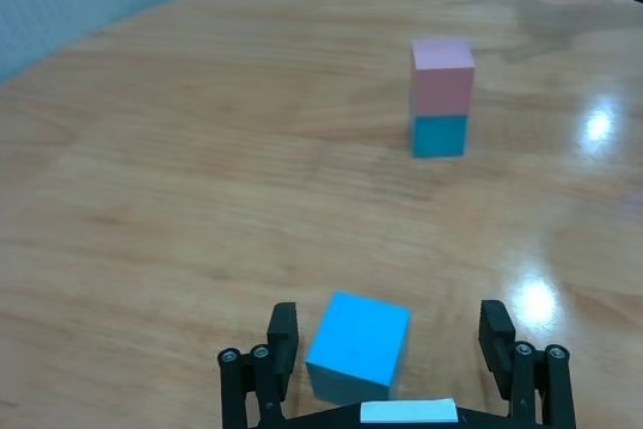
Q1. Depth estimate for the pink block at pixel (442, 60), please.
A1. 24.0 centimeters.

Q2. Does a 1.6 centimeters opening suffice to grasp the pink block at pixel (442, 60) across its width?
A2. No.

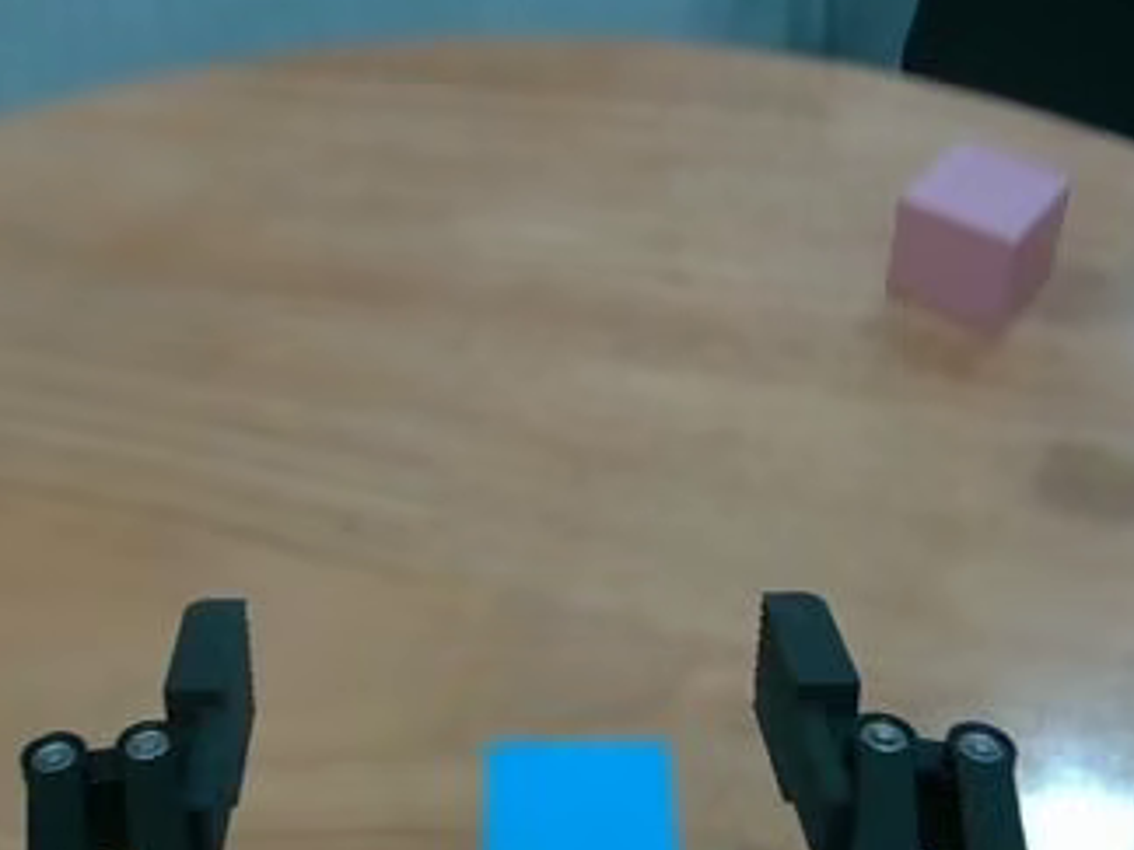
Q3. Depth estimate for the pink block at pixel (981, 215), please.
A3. 32.4 centimeters.

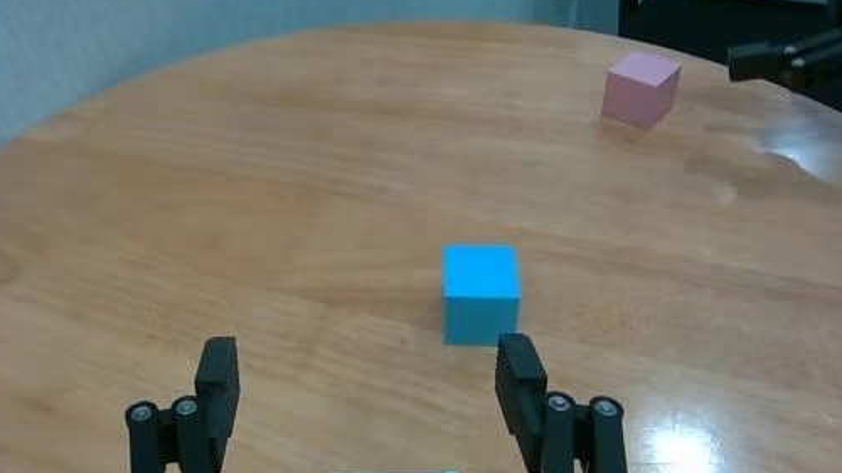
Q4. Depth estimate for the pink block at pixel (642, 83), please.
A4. 37.5 centimeters.

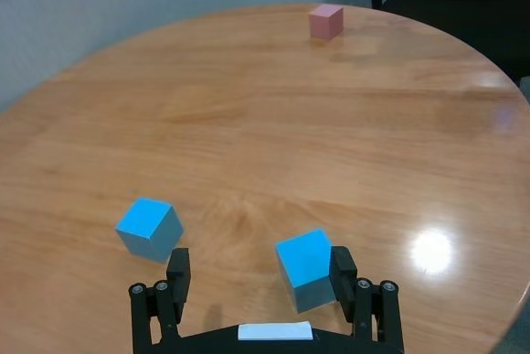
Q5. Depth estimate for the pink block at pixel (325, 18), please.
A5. 42.8 centimeters.

